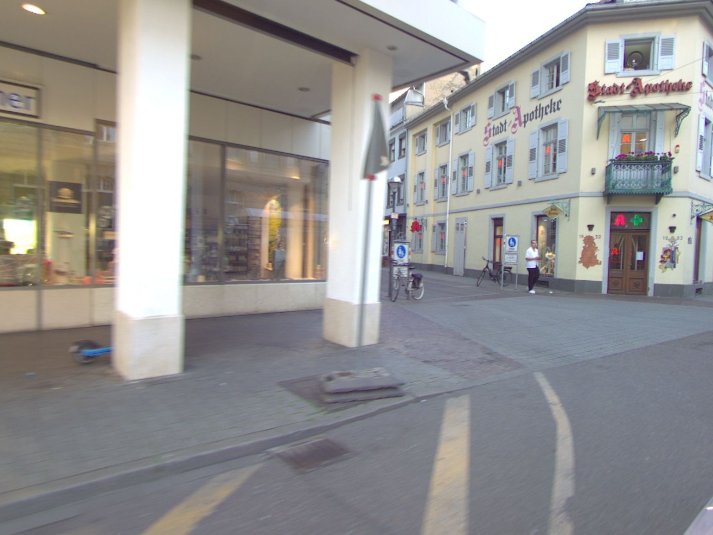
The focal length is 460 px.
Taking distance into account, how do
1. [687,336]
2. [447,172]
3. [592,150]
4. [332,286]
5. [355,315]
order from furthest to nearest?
[447,172] → [592,150] → [687,336] → [332,286] → [355,315]

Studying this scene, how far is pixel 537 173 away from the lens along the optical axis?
783 inches

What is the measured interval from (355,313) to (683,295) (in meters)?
15.5

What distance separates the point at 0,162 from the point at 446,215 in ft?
75.3

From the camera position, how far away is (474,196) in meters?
24.8

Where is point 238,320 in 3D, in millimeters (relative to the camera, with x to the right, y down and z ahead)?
(-2267, 976, 8873)

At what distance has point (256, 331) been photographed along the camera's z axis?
7906mm

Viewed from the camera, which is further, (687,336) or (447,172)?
(447,172)

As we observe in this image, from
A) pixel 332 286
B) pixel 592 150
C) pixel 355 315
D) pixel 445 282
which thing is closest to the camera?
pixel 355 315

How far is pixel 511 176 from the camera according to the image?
21623 millimetres

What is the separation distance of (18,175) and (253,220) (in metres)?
6.58

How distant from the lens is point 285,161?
420 inches

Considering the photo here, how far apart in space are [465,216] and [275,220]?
42.6 feet

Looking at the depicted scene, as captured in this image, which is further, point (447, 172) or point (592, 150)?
point (447, 172)

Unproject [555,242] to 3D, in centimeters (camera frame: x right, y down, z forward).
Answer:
(904, -107, 2070)

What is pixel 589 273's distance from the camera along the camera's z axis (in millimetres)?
17551

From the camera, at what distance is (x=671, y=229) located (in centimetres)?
1670

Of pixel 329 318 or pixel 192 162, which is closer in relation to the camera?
pixel 329 318

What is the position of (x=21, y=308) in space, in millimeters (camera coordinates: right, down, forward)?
(-5133, 610, 7161)

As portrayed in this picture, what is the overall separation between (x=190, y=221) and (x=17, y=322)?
8095 mm

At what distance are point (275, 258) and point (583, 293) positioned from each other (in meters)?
11.0

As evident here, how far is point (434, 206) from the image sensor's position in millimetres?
30292

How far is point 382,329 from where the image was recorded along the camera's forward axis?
8.38m
